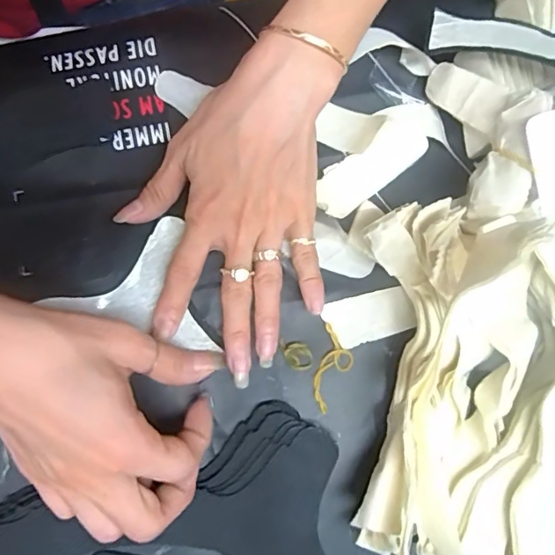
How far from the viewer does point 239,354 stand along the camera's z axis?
29.0cm

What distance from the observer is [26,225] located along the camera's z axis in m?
0.309

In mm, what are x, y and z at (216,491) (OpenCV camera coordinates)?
(-34, 112, 292)

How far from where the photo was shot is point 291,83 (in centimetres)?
24.9

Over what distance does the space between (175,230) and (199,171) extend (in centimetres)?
4.3

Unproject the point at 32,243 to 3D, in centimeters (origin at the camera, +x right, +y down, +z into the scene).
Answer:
(-15.0, -2.4, 30.8)

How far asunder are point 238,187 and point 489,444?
190 mm

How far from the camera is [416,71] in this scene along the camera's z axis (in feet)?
1.008

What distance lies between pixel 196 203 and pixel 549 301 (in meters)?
0.201

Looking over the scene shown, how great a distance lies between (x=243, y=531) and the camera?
0.288m

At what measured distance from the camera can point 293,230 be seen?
0.293 meters

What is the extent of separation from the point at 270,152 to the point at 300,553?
0.212 meters

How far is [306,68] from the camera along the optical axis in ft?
0.810

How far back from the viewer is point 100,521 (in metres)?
0.260

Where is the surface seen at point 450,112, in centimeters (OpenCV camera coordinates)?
(10.3, -10.1, 29.6)

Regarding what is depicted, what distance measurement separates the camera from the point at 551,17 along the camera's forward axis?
11.50 inches

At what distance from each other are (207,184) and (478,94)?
16.3cm

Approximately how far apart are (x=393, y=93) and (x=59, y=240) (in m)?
0.226
